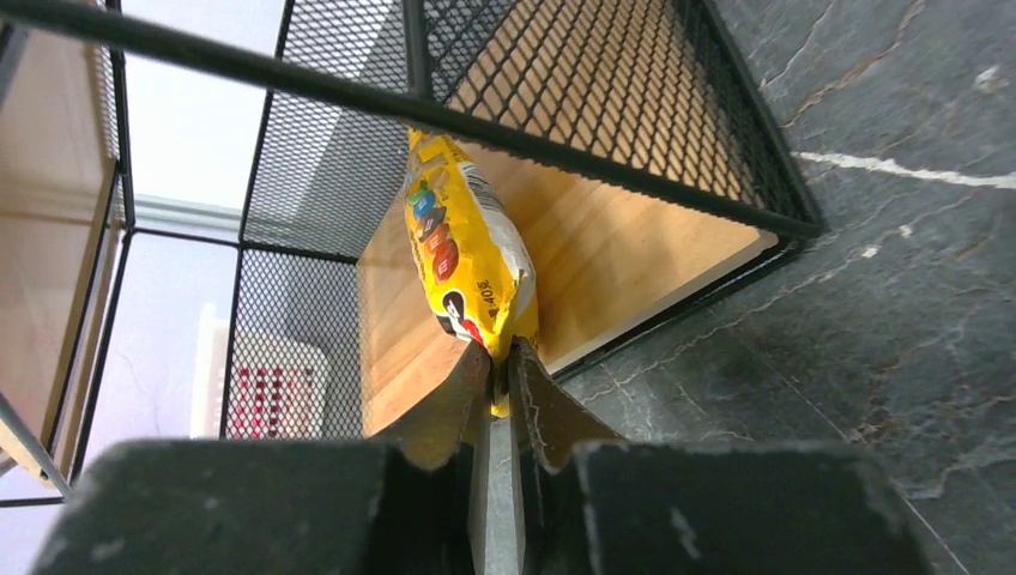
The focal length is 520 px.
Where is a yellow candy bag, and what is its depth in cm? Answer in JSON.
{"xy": [475, 264], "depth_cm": 14.9}
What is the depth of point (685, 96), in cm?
12.1
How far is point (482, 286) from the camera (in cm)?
14.6
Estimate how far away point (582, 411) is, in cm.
9.0
